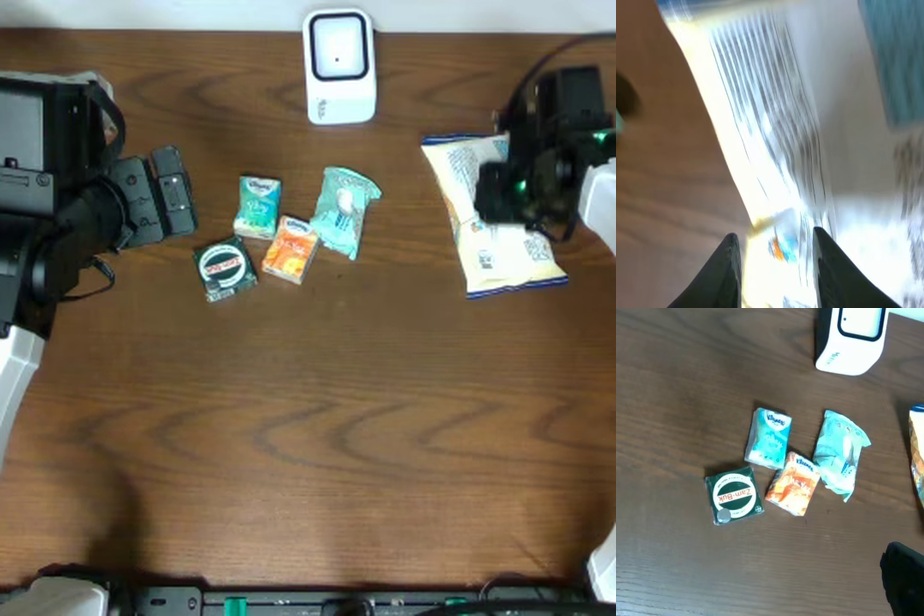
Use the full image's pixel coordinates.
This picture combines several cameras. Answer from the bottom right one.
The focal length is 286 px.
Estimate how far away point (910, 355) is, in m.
0.505
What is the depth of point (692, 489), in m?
0.376
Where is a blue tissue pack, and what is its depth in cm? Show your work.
Pixel: (768, 437)
Edge pixels: (763, 466), (774, 411)
Size in the image = √((774 − 763)² + (466 − 411)²) = 56 px
Real size ≈ 7.7 cm
Distance from the camera = focal length × real size ÷ size in the image = 286 × 7.7 ÷ 56 = 39.3 cm
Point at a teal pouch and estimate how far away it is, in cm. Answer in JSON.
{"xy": [841, 451], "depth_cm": 39.2}
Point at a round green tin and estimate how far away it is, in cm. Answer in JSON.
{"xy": [734, 495], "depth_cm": 36.2}
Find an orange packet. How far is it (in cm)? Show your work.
Pixel: (793, 484)
Edge pixels: (782, 508), (809, 460)
Size in the image = √((809 − 782)² + (508 − 460)²) = 55 px
Real size ≈ 7.4 cm
Distance from the camera = focal length × real size ÷ size in the image = 286 × 7.4 ÷ 55 = 38.5 cm
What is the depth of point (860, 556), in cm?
41.0
